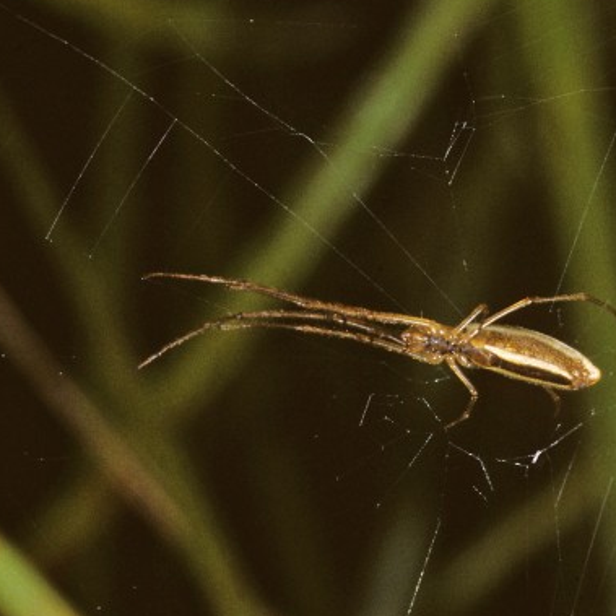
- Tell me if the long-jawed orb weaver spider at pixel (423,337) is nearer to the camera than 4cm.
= No.
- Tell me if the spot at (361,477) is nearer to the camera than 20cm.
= Yes.
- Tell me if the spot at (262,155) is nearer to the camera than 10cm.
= Yes.
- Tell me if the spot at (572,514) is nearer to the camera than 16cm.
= Yes.
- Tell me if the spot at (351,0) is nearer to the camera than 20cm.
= Yes.
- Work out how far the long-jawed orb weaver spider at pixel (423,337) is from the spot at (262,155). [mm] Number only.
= 15
